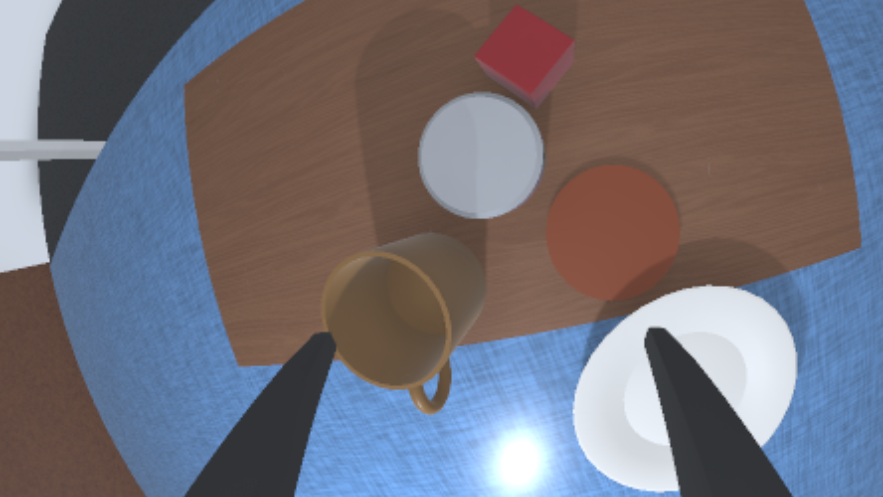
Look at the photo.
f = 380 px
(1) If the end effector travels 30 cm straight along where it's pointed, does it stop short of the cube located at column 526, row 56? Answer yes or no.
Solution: no
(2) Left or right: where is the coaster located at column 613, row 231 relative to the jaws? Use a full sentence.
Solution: Horizontally, the coaster located at column 613, row 231 is offset from the gripper to the right.
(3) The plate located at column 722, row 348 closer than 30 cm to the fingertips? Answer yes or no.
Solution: yes
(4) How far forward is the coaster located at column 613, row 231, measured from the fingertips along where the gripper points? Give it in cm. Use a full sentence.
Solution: The along-axis distance from the fingertips to the coaster located at column 613, row 231 works out to 14 cm.
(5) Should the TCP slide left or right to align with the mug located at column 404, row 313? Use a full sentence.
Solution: The side of the gripper that the mug located at column 404, row 313 is on is the left.
